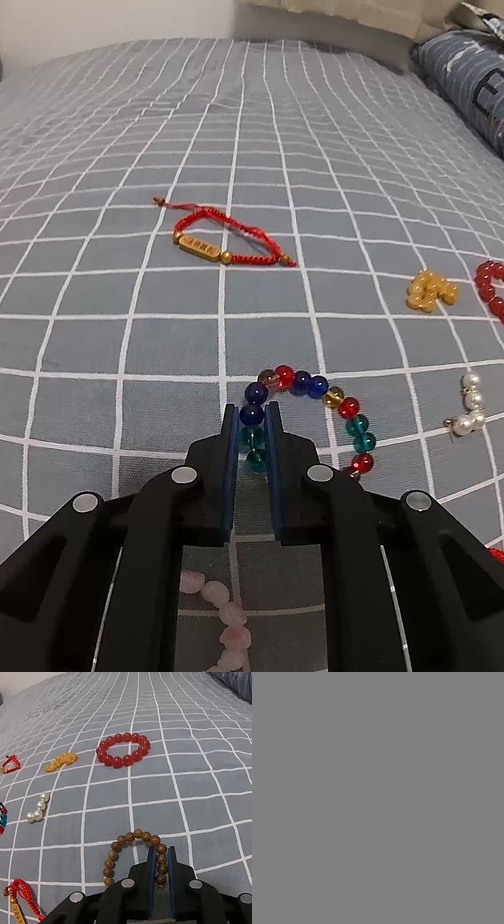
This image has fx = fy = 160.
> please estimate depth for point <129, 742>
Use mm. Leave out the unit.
237
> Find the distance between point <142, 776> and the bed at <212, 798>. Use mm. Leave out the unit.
81
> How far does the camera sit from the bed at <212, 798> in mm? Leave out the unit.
153
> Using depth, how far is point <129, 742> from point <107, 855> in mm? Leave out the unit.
167
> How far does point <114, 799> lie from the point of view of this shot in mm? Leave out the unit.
171
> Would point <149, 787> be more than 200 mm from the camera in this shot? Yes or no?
No.
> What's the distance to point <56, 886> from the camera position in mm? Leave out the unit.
124
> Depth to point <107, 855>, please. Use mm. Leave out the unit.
136
